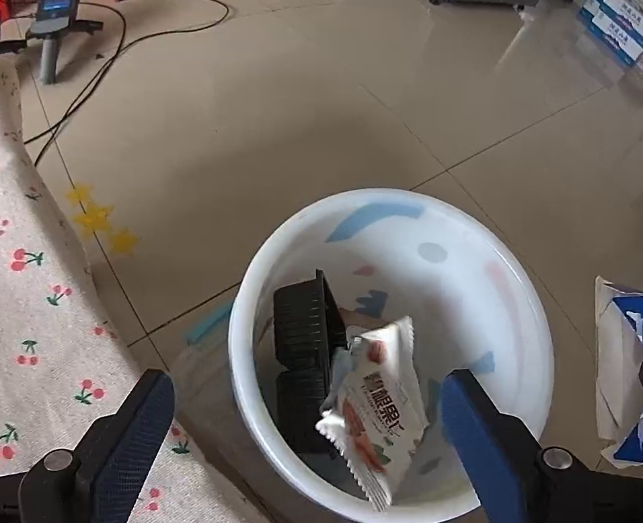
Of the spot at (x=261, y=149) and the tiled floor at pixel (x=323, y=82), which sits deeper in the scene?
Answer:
The tiled floor at pixel (x=323, y=82).
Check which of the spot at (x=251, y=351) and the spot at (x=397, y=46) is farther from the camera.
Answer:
The spot at (x=397, y=46).
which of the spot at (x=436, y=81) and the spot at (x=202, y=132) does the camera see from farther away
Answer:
The spot at (x=436, y=81).
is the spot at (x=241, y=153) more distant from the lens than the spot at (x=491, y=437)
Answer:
Yes.
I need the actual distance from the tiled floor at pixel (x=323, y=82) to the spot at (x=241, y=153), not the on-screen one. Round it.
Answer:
~27 cm.
